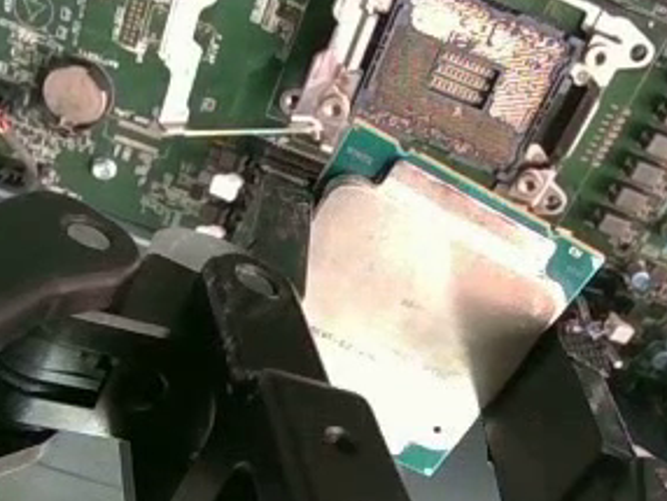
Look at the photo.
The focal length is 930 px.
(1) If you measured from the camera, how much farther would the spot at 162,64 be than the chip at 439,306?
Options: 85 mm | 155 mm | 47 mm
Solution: 155 mm
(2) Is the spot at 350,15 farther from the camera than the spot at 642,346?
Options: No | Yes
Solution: No
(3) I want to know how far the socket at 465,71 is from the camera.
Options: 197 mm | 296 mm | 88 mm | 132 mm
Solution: 296 mm
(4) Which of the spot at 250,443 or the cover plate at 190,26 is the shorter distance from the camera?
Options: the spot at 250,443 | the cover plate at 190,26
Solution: the spot at 250,443
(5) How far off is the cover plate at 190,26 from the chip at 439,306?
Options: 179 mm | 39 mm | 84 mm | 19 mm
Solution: 179 mm
